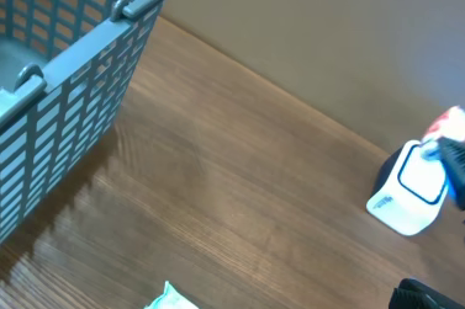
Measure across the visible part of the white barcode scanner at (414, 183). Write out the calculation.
Real size ≈ 12.0 cm
Edge pixels: (387, 225), (430, 160)
Size in the image = √((430 − 387)² + (225 − 160)²) = 78 px
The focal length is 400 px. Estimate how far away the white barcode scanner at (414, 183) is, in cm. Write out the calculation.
Depth = focal length × real size / size in the image = 400 × 12.0 / 78 = 61.5 cm
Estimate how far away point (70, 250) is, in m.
0.453
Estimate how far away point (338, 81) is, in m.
0.696
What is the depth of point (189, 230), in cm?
51.7
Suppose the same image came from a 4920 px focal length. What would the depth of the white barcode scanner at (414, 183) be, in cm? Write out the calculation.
Depth = focal length × real size / size in the image = 4920 × 12.0 / 78 = 756.9 cm
